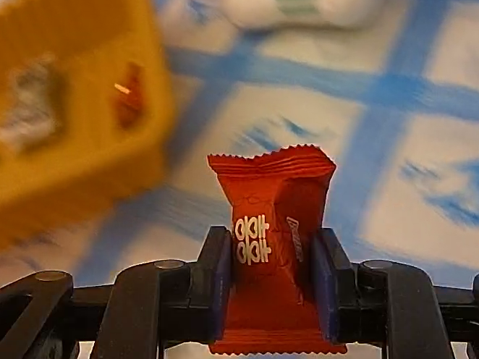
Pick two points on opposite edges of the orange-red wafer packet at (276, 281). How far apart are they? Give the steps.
Real size ≈ 5.4 cm
Opposite edges: (275, 151), (277, 354)
Size in the image = √((277 − 275)² + (354 − 151)²) = 203 px
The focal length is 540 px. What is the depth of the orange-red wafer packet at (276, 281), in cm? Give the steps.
Depth = focal length × real size / size in the image = 540 × 5.4 / 203 = 14.4 cm
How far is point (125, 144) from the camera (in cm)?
25.1
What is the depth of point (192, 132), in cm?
33.8
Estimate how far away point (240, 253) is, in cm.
13.3
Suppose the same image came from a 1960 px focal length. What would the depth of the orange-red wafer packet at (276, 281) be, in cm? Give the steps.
Depth = focal length × real size / size in the image = 1960 × 5.4 / 203 = 52.1 cm
